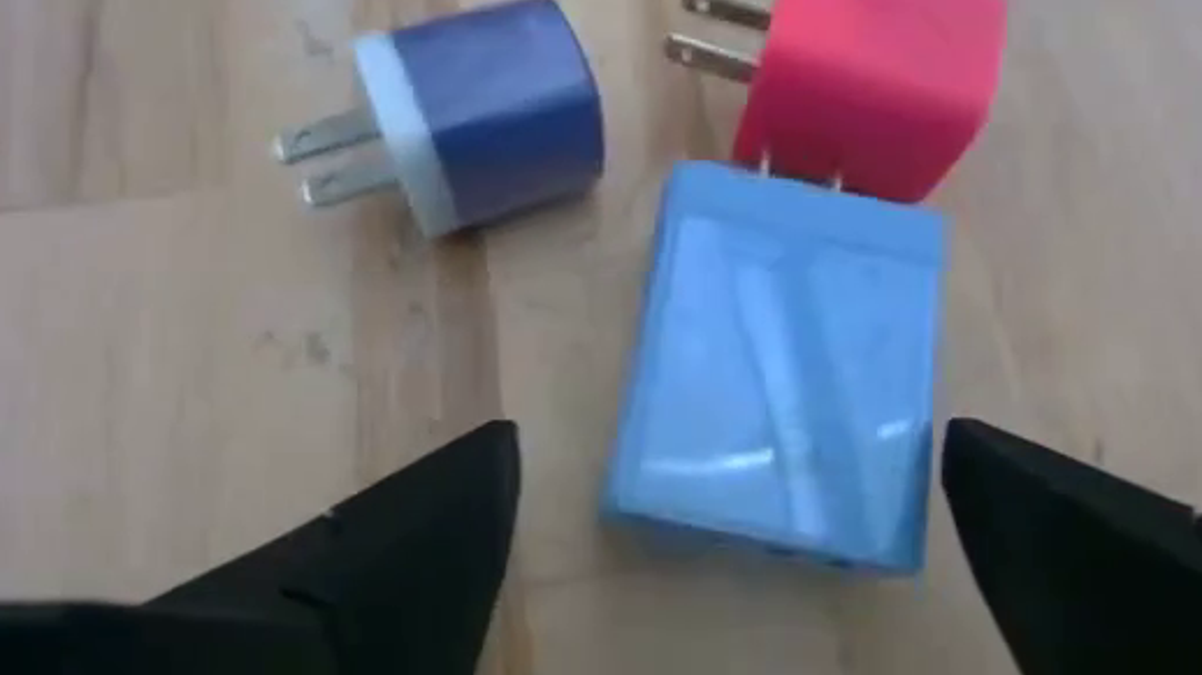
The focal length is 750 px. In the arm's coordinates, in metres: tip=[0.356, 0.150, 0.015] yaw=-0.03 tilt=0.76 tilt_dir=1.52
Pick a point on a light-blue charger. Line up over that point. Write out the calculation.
Light-blue charger: pixel (776, 423)
Going straight down, the gripper lands at: (729, 448)
Offset right in the picture ≈ 0.005 m
Offset up in the picture ≈ 0.001 m
Picture right, in the arm's axes = (cos(yaw), sin(yaw)) = (cos(-0.03), sin(-0.03)) = (1.000, -0.030)
Picture up, in the arm's axes = (-sin(yaw), cos(yaw)) = (0.030, 1.000)
Move = offset right × picture right + offset up × picture up = 0.005 × (1.000, -0.030) + 0.001 × (0.030, 1.000) = (0.005, 0.001) m
New position = tip + move = (0.356, 0.150) + (0.005, 0.001) = (0.361, 0.151) m
Length of the move = √(0.005² + 0.001²) = 0.005 m
Already lined up (within 0.02 m)? 0.005 < 0.02, so yes
